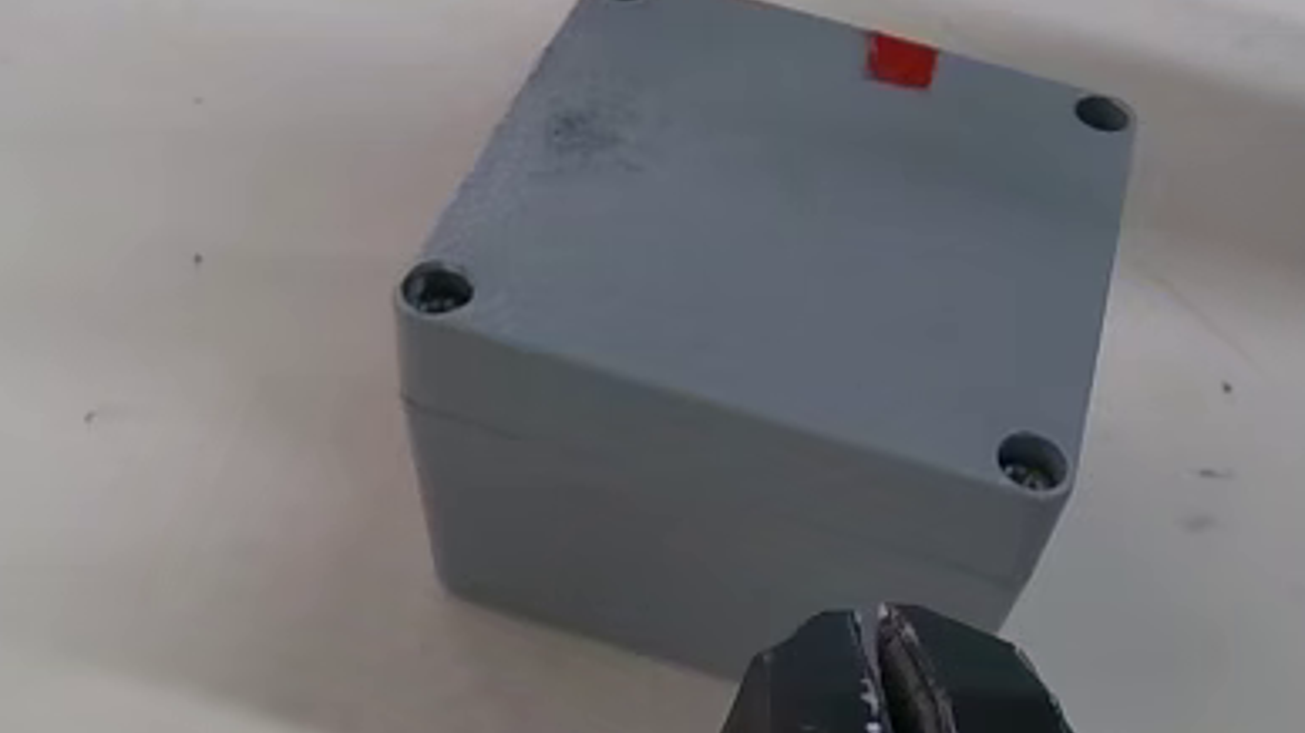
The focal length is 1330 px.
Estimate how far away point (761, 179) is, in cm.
16.2
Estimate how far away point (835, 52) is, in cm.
17.8
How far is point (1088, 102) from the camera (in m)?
0.179
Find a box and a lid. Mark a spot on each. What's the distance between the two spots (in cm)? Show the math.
Box: pixel (714, 532), depth ≈ 15.6 cm
Lid: pixel (778, 230), depth ≈ 15.7 cm
Gap across the image ≈ 3.7 cm
Depth gap = 15.7 - 15.6 = 0.1 cm
Straight-line distance = √(gap across the image² + depth gap²) = √(3.7² + 0.1²) = 3.7 cm
